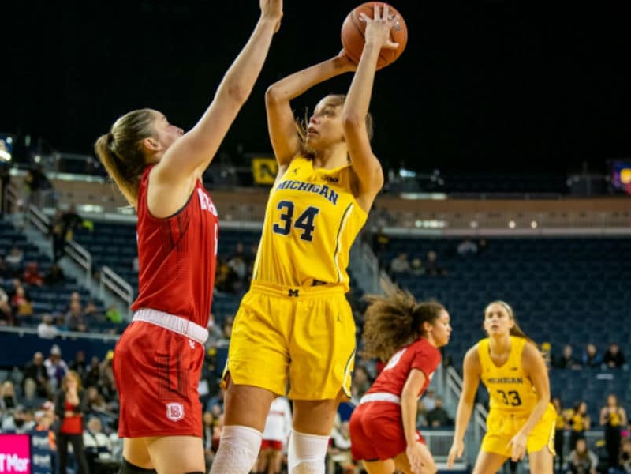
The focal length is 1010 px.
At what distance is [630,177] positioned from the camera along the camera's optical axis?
96.5 feet

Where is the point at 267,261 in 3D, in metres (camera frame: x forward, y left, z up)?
(5.00, 0.24, -0.12)

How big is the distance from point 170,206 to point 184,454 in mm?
969

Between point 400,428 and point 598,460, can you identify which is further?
point 598,460

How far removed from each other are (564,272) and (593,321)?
2300 mm

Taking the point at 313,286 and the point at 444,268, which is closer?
the point at 313,286

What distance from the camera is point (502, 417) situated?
8.12 meters

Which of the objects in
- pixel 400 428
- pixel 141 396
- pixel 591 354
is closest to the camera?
pixel 141 396

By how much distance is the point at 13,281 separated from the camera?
19901mm

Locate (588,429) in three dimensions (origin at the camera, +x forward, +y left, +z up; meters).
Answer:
(17.89, -4.81, -3.38)

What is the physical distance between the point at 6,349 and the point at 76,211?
28.0 ft

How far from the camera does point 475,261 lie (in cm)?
2770

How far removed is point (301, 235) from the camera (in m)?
4.95

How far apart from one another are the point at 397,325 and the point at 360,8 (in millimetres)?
3062

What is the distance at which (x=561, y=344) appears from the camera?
23.7 m

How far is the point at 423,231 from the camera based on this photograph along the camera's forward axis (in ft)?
96.0

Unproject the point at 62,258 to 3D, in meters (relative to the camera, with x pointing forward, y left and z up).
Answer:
(22.97, 5.77, -0.50)

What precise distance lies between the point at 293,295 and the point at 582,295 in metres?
22.0

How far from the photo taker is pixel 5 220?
79.3 ft

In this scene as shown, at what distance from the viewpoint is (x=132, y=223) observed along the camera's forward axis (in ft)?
88.4

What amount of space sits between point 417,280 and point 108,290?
8.12 m

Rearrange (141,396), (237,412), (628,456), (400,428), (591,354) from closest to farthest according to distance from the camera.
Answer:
(141,396)
(237,412)
(400,428)
(628,456)
(591,354)

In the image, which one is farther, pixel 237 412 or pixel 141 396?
pixel 237 412
